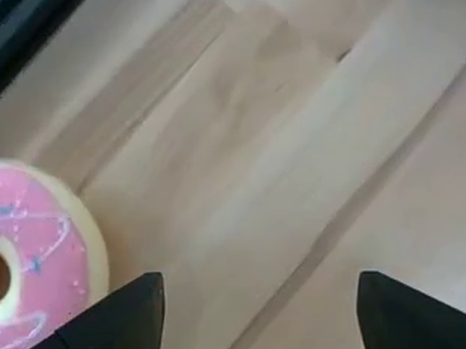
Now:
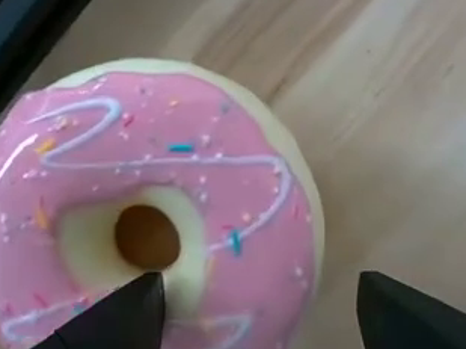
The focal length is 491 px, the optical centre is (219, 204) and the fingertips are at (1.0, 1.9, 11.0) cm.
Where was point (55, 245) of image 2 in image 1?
out of view
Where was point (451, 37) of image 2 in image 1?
[187, 146]
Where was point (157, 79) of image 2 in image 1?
out of view
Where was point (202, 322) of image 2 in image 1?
[17, 320]
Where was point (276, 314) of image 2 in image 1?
[61, 311]
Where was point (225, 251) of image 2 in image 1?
[30, 272]
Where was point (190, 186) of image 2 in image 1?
[9, 233]
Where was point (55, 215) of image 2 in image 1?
out of view
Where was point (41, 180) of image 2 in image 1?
out of view
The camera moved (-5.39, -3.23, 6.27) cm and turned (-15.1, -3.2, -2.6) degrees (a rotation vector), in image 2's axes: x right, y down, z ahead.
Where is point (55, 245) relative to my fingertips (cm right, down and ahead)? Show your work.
Match in image 1: out of view, so can't triangulate
Estimated depth: about 10.2 cm
Right of the camera = (x - centre x) * depth / focal length = (55 - 219) * 10.2 / 491 = -3.4 cm
Down from the camera = (y - centre y) * depth / focal length = (245 - 204) * 10.2 / 491 = 0.9 cm
From the fingertips = (right, down, depth) - fingertips = (-3.4, 0.9, 10.2) - (1.0, 1.9, 11.0) = (-4.4, -1.0, -0.8) cm
Between the fingers? maybe
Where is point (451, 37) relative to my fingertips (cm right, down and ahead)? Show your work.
Match in image 1: (187, 146)
Lens distortion: small
Without the rotation = (187, 146) rotated by (15.1, 3.2, 2.6) degrees = (219, 7)
Shift in x = 219 - 451 = -232 px
Pixels from centre = 219 - 219 = 0 px
Depth = (focal length * move right - pixels from centre * move ahead) / shift = (491 * (-5.39) - 0 * 6.27) / (-232) = (-2646.49 - 0) / (-232) = -2646.49 / (-232) = 11.4 cm
Right of the camera = (x - centre x) * depth / focal length = (451 - 219) * 11.4 / 491 = 5.4 cm
Down from the camera = (y - centre y) * depth / focal length = (37 - 204) * 11.4 / 491 = -3.9 cm
From the fingertips = (right, down, depth) - fingertips = (5.4, -3.9, 11.4) - (1.0, 1.9, 11.0) = (4.4, -5.8, 0.4) cm
Between the fingers? no
